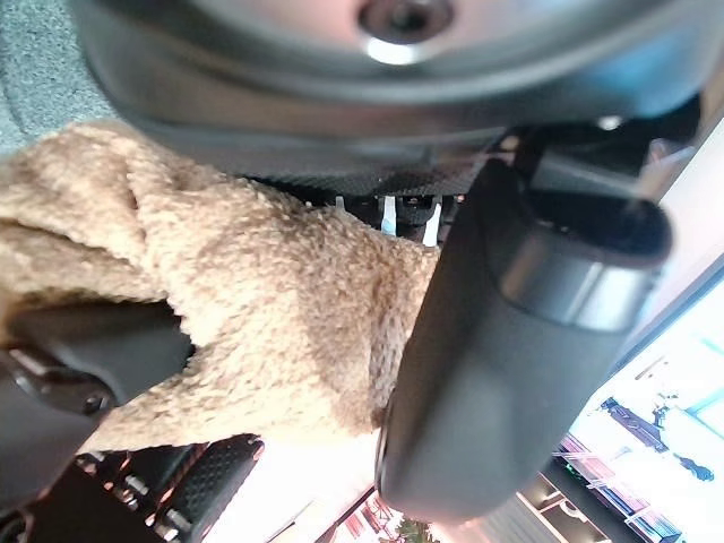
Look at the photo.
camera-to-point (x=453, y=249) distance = 0.07 meters
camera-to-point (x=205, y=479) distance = 0.14 meters
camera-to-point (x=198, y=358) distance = 0.09 meters
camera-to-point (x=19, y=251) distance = 0.07 meters
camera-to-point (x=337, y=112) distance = 0.05 meters
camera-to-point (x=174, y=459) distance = 0.14 meters
